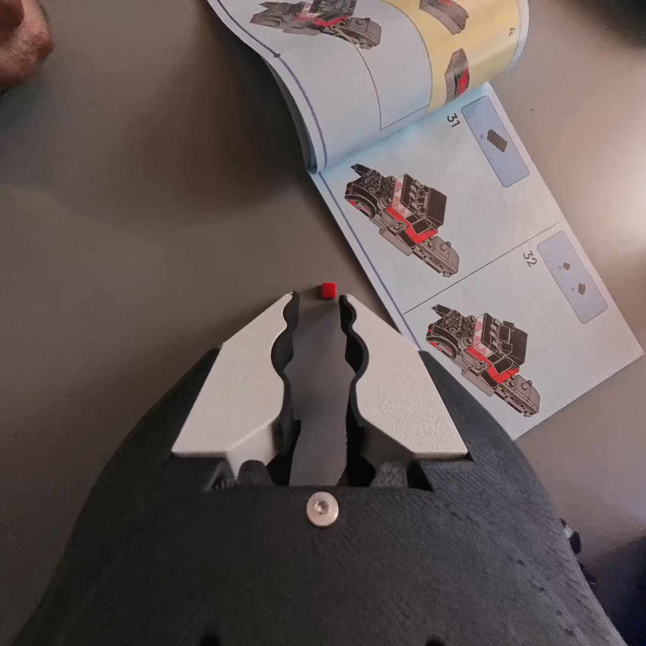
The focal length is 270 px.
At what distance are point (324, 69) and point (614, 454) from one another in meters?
0.263

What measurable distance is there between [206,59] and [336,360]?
19.1 centimetres

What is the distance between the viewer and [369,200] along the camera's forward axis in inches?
6.28

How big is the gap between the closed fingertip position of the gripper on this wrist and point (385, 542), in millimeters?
119

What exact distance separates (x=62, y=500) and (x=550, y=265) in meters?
0.303

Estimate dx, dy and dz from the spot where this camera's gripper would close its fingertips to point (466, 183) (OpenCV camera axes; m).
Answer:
(0.089, -0.070, 0.011)

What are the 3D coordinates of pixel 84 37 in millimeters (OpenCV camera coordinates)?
(-135, -161, 153)

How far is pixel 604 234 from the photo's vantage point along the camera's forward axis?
0.169 metres

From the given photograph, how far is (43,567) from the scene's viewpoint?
0.138m

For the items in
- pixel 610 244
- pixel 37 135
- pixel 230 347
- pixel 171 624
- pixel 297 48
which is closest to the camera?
pixel 171 624

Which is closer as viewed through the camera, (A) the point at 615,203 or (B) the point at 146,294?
(B) the point at 146,294

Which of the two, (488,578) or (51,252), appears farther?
(51,252)

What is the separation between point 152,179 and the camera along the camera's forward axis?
15.3 centimetres

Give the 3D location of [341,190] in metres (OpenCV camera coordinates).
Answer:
(0.011, -0.077, 0.158)

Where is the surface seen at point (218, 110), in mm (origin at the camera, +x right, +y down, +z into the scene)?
(-61, -123, 157)

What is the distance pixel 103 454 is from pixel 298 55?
0.724 ft

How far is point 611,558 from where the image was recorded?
0.159 metres

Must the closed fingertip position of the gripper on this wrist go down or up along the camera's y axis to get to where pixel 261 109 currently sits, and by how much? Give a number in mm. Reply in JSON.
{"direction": "up", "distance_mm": 110}

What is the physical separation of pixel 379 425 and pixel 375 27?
0.573 ft

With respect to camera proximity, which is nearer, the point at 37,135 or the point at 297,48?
the point at 297,48

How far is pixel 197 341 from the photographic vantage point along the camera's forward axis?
15.0cm

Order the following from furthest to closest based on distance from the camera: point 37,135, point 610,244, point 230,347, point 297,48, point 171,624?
point 610,244, point 37,135, point 297,48, point 230,347, point 171,624

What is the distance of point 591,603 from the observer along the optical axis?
0.147ft

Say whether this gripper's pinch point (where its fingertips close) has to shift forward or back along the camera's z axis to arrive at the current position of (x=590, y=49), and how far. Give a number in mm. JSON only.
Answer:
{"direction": "forward", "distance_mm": 23}

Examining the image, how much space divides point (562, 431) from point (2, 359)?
314 mm

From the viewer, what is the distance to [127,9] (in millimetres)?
156

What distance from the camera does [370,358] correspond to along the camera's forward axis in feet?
0.302
